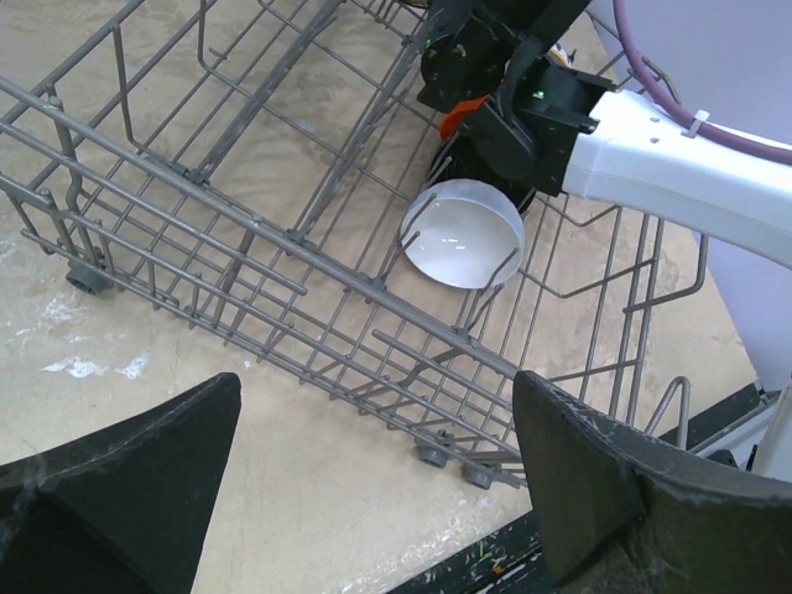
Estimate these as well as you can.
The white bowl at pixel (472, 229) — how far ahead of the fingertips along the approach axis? The fingertips would draw level with the white bowl at pixel (472, 229) after a forward move of 278 mm.
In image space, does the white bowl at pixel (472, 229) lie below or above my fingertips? In the shot, the white bowl at pixel (472, 229) is above the fingertips.
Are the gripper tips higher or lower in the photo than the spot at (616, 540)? The gripper tips are higher in the photo.
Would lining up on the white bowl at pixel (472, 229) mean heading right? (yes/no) yes
